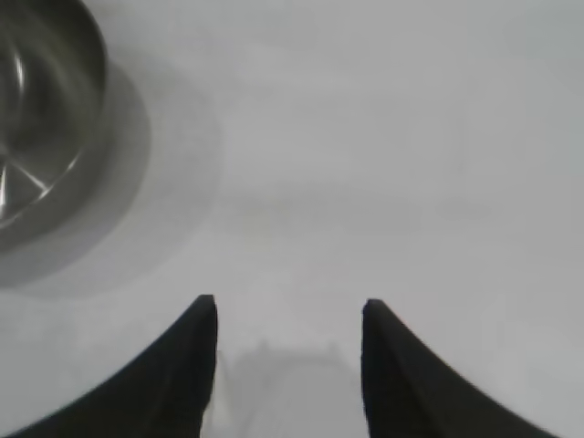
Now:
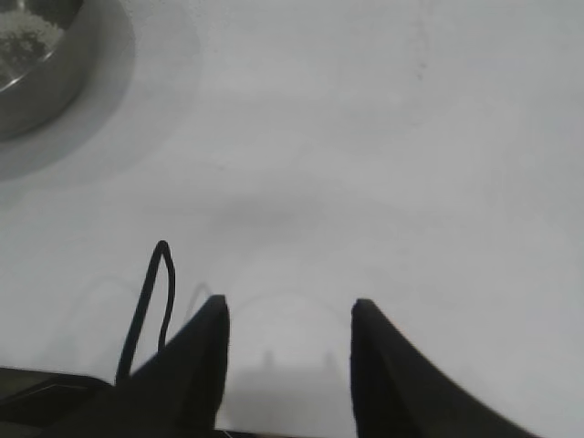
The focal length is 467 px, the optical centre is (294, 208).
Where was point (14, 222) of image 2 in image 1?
out of view
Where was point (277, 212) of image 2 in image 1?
[297, 353]
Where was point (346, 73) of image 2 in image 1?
[371, 183]
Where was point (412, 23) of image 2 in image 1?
[443, 122]
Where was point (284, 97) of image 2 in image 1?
[303, 211]
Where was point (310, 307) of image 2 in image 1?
out of view
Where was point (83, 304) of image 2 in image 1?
out of view
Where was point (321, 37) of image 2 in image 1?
[343, 140]
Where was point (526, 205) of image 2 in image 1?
[573, 347]
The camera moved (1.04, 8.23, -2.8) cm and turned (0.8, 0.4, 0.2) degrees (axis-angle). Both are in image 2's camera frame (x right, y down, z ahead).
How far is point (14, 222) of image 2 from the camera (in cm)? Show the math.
Match in image 1: out of view, so can't triangulate
Depth by eye ≈ 28.2 cm
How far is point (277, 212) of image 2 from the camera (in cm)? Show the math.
Match in image 1: (297, 353)
Lens distortion: small
Corrected for the turn = (297, 353) rotated by (-0.8, -0.4, -0.2) degrees = (294, 360)
Shift in y = 360 - 212 = 148 px
Pixels from centre = 360 - 208 = 152 px
Depth = (focal length × move down - pixels from centre × move ahead) / shift = (467 × 8.23 - 152 × (-2.8)) / 148 = (3843.41 - (-425.6)) / 148 = 4269.01 / 148 = 28.8 cm
